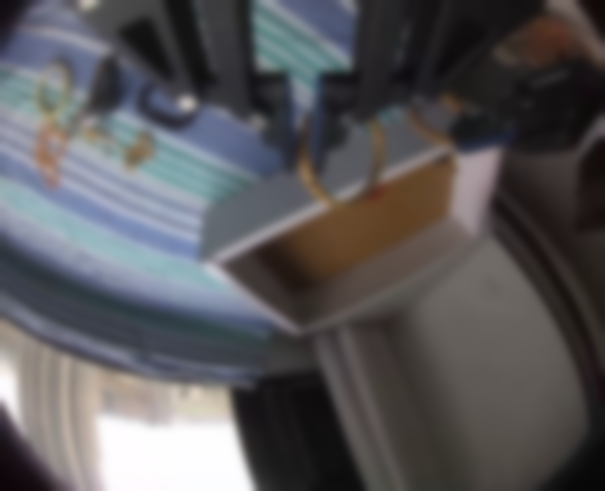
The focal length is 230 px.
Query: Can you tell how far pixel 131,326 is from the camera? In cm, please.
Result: The camera is 39.0 cm from pixel 131,326.
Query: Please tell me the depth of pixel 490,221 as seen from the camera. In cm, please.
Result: About 66.0 cm.
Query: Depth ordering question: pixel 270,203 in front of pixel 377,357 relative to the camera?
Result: yep
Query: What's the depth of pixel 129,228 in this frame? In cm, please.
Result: It's about 29.9 cm away.
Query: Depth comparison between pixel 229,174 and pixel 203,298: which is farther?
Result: The more distant is pixel 203,298.
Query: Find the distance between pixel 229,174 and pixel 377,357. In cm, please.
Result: roughly 82.9 cm
